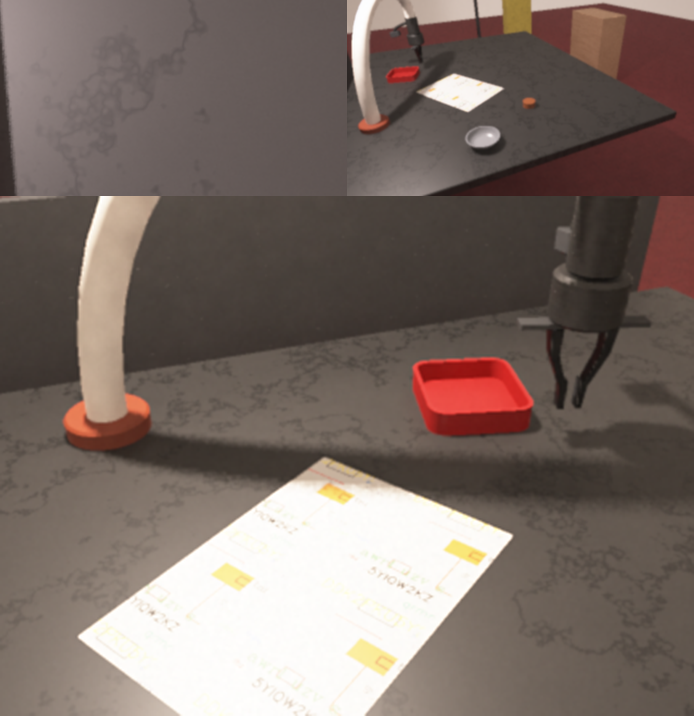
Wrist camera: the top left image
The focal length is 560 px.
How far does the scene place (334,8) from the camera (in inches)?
6.69

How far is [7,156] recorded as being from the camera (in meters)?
0.16

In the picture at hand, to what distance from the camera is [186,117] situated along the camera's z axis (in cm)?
16.8

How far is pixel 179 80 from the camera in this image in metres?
0.17

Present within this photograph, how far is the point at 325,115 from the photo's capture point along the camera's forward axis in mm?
172

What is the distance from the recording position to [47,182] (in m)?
0.17
